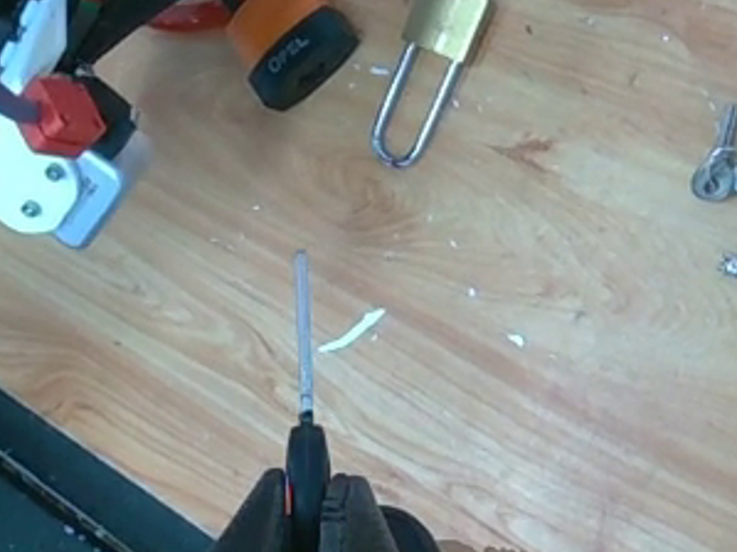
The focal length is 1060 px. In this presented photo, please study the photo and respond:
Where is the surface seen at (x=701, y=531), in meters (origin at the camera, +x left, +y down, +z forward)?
(-0.115, 0.088, 0.359)

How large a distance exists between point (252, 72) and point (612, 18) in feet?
0.486

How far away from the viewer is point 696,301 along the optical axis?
1.211 feet

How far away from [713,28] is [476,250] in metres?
0.115

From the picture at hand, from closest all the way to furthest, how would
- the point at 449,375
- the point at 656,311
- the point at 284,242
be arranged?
the point at 656,311, the point at 449,375, the point at 284,242

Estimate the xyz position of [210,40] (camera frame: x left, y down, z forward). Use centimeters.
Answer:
(7.1, -10.5, 48.7)

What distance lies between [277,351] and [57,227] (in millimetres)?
134

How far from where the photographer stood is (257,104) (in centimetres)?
47.0

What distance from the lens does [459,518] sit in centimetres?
40.3

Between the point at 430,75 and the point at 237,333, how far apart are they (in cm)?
13.7

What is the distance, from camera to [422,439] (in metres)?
0.415

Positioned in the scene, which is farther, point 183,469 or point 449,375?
point 183,469

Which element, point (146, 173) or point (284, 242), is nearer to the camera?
point (284, 242)

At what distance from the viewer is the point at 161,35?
1.645 feet

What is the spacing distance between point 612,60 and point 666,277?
82mm

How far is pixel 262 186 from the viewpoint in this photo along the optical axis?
0.465 metres

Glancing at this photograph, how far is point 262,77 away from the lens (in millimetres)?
444

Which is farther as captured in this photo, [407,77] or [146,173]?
[146,173]

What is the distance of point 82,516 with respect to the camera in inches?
20.12

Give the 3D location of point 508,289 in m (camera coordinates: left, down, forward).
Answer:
(-0.053, 0.006, 0.403)

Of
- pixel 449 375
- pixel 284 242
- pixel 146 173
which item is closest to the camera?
pixel 449 375

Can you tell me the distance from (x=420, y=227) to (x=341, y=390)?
0.074 metres

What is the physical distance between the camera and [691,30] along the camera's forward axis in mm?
380
